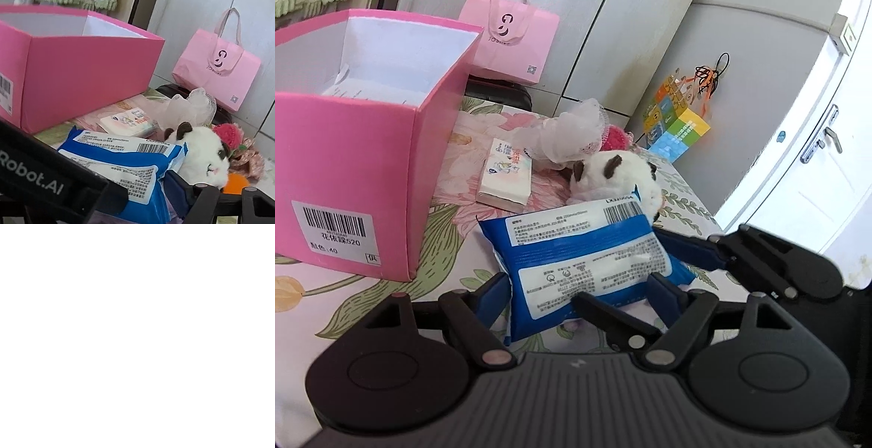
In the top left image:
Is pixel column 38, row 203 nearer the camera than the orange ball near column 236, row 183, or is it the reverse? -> pixel column 38, row 203
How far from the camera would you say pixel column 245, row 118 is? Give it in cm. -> 99.5
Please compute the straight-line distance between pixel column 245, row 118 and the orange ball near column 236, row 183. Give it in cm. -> 88.4
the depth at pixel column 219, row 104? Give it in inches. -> 35.1
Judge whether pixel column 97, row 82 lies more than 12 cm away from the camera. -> yes
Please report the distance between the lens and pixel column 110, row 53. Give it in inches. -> 11.0
